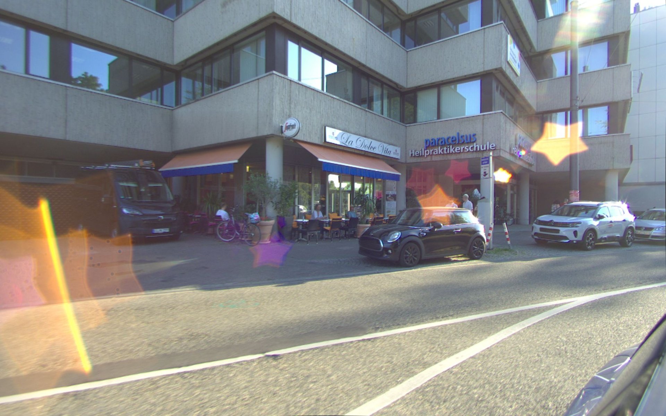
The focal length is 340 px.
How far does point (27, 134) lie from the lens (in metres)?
12.1

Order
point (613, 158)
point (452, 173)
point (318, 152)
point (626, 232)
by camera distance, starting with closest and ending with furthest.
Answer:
point (318, 152), point (626, 232), point (613, 158), point (452, 173)

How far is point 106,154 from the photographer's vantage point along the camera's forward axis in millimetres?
15377

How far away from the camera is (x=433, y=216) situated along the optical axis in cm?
1008

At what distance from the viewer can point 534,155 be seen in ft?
68.8

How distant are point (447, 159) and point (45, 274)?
55.2 ft

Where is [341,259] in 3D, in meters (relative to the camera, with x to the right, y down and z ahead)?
(0.34, 1.45, 9.35)

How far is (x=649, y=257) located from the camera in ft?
32.6

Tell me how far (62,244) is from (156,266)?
17.0ft

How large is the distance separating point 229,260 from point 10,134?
9958mm

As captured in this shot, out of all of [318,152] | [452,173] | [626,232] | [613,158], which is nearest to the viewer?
[318,152]

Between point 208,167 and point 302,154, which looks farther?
point 302,154

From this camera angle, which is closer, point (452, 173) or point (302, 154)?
point (302, 154)

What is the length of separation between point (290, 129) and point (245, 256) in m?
4.35

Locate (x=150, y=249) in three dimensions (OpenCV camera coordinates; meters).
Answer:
(-5.11, 1.25, 9.90)

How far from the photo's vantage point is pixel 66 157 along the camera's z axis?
15.3m

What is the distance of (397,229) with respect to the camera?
8.63m

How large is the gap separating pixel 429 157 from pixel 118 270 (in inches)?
578

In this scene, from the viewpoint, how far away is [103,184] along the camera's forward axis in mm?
11441

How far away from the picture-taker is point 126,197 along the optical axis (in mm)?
10950

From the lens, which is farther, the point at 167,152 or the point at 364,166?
the point at 167,152

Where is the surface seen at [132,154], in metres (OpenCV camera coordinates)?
(-9.04, -2.18, 15.86)

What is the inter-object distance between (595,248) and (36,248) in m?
17.6
